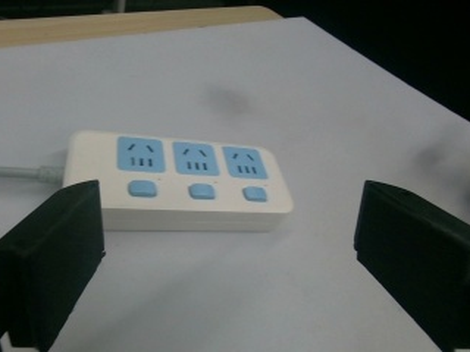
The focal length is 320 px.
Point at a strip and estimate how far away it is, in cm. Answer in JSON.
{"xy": [179, 181], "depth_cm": 22.9}
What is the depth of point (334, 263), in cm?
25.8
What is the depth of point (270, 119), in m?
0.367
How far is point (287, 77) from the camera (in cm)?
44.7
